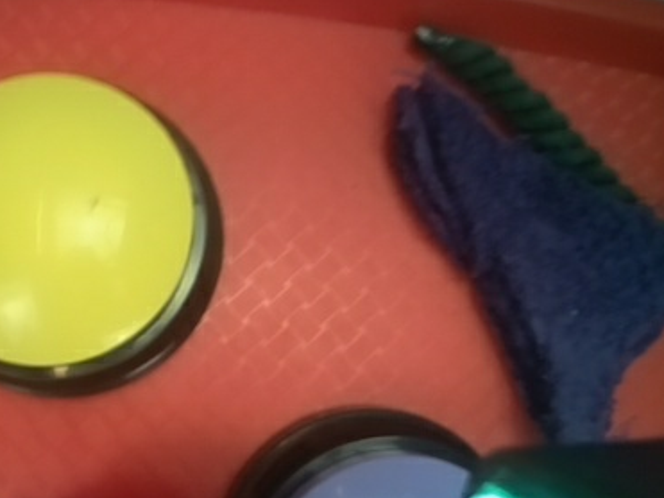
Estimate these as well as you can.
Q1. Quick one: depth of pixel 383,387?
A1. 17.6cm

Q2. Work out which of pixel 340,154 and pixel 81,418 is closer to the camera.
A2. Pixel 81,418

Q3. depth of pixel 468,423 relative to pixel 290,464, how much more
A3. 3.4cm

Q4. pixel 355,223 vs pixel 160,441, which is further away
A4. Pixel 355,223

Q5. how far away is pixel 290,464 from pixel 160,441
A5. 4.0cm

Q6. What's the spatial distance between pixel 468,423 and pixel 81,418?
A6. 11.5cm

